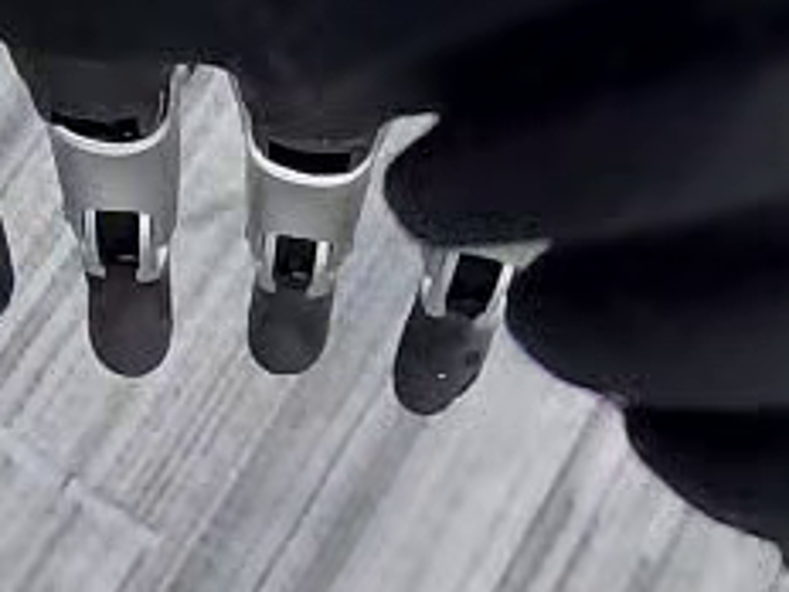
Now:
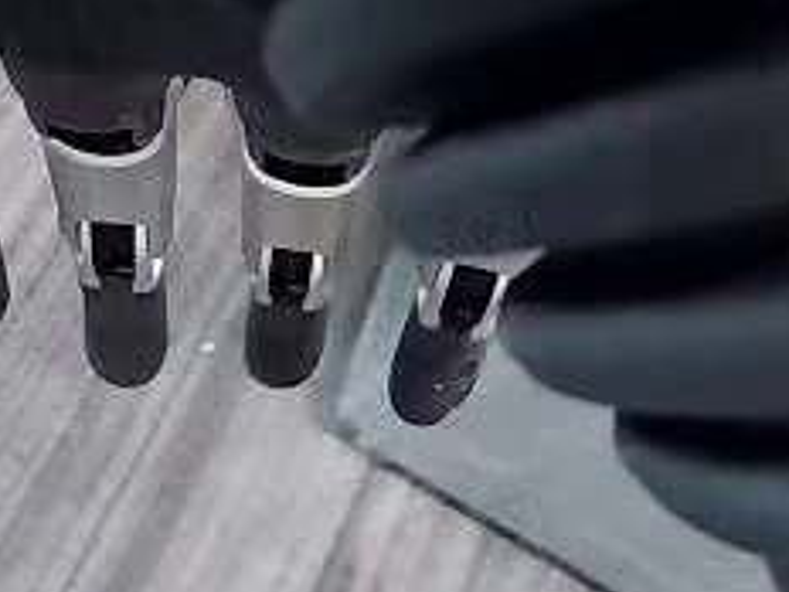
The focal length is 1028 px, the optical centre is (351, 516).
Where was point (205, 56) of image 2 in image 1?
on the gripper
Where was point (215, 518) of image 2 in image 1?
[446, 450]
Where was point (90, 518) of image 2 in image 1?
[334, 440]
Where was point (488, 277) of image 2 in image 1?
on the gripper
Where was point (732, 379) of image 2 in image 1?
on the gripper
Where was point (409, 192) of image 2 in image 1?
on the gripper
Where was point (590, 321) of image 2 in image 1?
on the gripper
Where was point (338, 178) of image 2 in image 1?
on the gripper
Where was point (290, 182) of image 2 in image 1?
on the gripper
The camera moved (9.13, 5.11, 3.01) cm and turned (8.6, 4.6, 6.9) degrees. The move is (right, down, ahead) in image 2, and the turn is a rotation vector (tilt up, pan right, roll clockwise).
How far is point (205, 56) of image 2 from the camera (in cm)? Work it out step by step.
Same point in image 1: it moves with the camera, so can't triangulate
Estimated depth ≈ 8.1 cm
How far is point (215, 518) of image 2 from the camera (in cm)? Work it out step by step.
Same point in image 1: (446, 450)
Lens distortion: small
With the camera's turn undone = (446, 450) rotated by (-8.6, -4.6, -6.9) degrees = (364, 598)
Disparity in x = 364 − 215 = 149 px
Pixels from centre = 364 − 351 = 13 px
Depth = (focal length × move right − pixels from centre × move ahead) / disparity = (1028 × 9.13 − 13 × 3.01) / 149 = (9385.64 − 39.13) / 149 = 9346.51 / 149 = 62.7 cm
